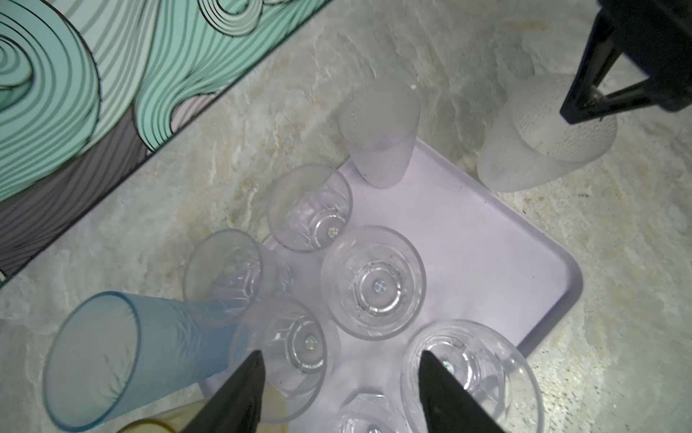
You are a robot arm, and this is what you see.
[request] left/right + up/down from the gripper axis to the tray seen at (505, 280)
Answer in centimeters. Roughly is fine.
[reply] 17 cm to the right / 7 cm down
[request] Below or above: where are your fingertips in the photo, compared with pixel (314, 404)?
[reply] above
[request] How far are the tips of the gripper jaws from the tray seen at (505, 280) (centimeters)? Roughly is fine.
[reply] 23 cm
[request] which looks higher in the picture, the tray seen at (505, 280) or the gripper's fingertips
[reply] the tray seen at (505, 280)
